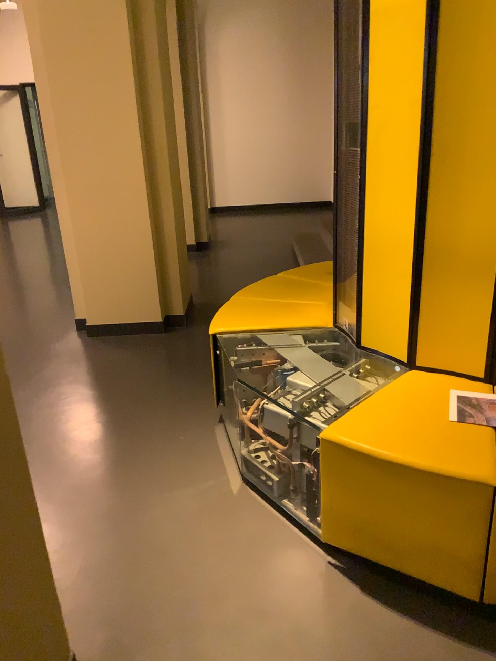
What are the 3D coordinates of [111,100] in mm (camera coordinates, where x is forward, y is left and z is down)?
(3453, 855, -1402)

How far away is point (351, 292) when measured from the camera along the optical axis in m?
2.45

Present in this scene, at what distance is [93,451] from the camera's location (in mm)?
2555

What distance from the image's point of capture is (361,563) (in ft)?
5.97

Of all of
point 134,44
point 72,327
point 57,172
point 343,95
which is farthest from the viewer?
point 72,327

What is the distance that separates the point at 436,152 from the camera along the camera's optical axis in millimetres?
1829

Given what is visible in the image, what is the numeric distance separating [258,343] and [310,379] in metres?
0.46

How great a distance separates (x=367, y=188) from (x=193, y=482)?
139cm

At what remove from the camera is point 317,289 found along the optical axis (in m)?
3.04

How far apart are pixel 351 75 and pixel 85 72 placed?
1989 millimetres

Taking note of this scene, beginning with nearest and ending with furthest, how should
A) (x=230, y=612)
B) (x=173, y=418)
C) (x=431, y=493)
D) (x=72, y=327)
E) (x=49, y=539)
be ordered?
(x=431, y=493) < (x=230, y=612) < (x=49, y=539) < (x=173, y=418) < (x=72, y=327)

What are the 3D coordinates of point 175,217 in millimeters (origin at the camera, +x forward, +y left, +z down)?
(4227, 549, -820)

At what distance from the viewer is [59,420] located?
9.32ft

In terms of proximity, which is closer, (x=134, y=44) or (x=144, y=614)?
(x=144, y=614)

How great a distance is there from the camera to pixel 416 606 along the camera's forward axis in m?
1.67

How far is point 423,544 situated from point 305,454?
1.61 feet

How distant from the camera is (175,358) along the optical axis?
3.54 meters

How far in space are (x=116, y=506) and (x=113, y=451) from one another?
412mm

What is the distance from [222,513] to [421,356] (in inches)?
38.4

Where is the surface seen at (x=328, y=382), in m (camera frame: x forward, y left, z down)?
(2.10, -0.31, 0.23)

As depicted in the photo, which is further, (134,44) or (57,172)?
(57,172)

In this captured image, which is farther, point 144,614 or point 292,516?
point 292,516

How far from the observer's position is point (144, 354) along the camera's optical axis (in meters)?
3.63
